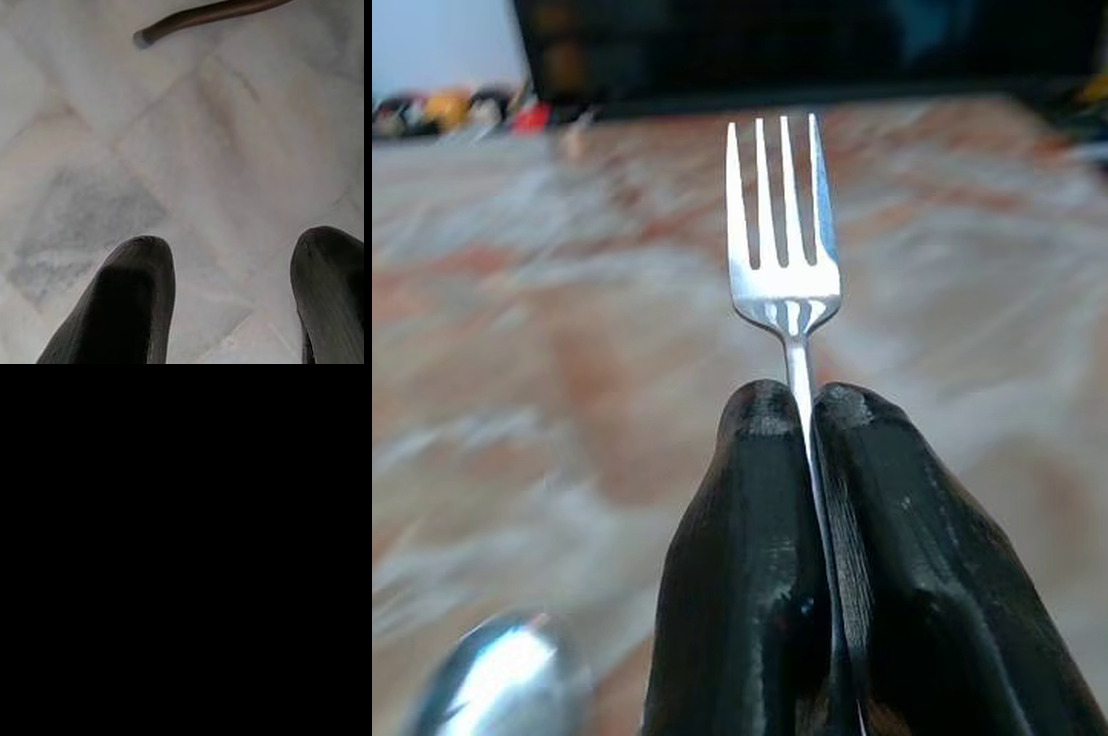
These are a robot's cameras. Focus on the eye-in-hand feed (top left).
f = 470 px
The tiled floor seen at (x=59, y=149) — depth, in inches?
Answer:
Looks like 28.7 in.
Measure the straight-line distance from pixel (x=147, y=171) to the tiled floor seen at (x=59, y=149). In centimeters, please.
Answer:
Best guess: 14.3 cm.
